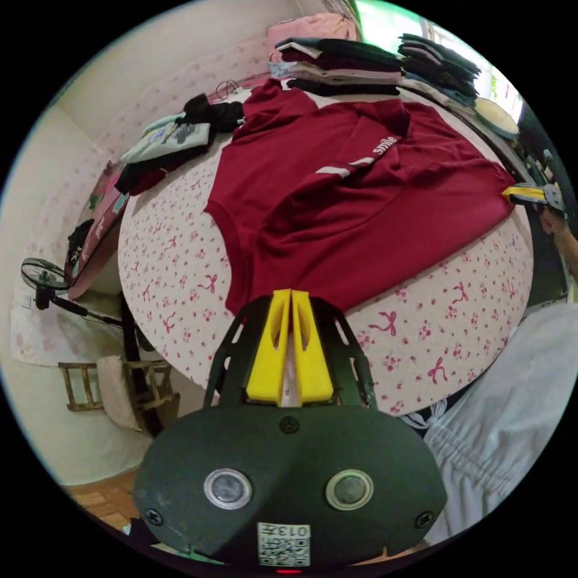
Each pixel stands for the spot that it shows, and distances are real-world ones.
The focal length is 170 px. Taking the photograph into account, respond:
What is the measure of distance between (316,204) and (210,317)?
0.206 meters

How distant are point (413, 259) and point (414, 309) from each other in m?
0.063

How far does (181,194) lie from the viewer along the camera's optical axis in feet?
0.978

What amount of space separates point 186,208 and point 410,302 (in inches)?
16.19

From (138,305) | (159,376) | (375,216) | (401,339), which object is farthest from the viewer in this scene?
(159,376)

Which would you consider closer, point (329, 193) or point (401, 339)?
point (401, 339)

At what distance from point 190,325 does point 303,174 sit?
0.955 feet

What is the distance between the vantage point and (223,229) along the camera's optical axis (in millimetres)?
225

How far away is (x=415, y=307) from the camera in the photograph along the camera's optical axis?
16.9cm

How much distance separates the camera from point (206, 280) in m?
0.228

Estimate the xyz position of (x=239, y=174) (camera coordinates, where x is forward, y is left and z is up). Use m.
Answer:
(0.259, 0.094, 0.217)

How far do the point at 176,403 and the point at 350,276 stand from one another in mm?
1723

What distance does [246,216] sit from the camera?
235 millimetres

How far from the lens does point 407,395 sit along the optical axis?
14.8cm

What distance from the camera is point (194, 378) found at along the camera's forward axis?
0.199m

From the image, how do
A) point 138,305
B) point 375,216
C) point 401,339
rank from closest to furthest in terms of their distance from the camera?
1. point 401,339
2. point 375,216
3. point 138,305

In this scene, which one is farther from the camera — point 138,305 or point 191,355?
point 138,305

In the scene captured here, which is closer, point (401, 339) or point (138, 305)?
point (401, 339)

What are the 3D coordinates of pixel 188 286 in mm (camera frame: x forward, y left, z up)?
(232, 157, 10)

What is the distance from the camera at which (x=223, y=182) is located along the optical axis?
259mm

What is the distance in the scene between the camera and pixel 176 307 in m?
0.229

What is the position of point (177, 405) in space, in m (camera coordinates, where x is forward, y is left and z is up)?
(1.089, 0.998, -0.994)

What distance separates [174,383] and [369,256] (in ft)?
5.466
